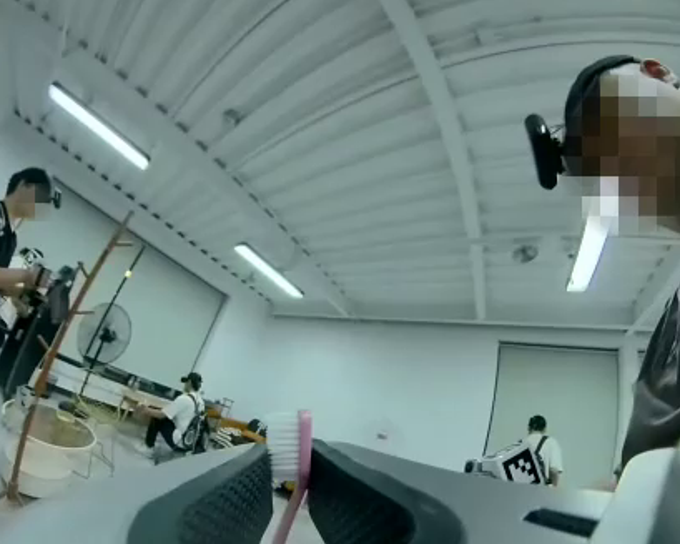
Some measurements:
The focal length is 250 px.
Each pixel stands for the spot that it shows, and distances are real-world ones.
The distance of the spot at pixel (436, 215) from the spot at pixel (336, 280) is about one hundred seventy-five centimetres.
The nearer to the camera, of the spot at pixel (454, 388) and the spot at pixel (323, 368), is the spot at pixel (454, 388).
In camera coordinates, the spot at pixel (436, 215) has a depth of two hundred twenty-four centimetres.
